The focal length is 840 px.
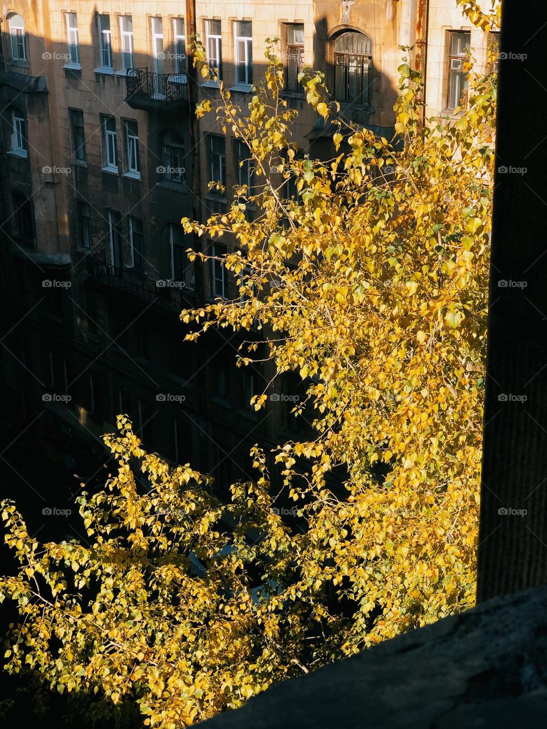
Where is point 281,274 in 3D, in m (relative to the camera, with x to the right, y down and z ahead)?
(0.10, -1.05, 9.77)

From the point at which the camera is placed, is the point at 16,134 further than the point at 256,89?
Yes

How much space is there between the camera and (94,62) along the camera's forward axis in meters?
25.4

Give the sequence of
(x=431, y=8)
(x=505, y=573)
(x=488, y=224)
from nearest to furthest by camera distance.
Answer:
(x=505, y=573) → (x=488, y=224) → (x=431, y=8)

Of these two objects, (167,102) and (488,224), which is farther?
(167,102)

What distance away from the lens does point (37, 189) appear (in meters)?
29.4

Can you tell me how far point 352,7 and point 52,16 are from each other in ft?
43.7

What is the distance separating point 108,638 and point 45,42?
23520 millimetres

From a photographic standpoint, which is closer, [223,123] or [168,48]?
[223,123]

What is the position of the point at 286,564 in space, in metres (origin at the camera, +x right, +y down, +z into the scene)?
(0.16, 2.31, 9.70)

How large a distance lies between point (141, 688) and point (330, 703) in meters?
8.60

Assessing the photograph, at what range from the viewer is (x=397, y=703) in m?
1.00

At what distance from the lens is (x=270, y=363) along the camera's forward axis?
2105 centimetres

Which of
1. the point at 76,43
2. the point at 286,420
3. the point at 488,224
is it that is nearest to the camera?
the point at 488,224

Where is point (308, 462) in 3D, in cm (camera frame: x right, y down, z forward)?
(85, 237, 2027)

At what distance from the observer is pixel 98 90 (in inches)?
1001

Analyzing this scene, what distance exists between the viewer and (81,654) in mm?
8516

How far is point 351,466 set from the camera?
969cm

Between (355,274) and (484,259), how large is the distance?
121 centimetres

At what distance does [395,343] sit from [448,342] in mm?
580

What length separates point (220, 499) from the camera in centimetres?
2348

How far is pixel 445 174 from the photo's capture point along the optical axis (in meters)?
8.87

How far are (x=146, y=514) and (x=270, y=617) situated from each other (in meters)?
2.16
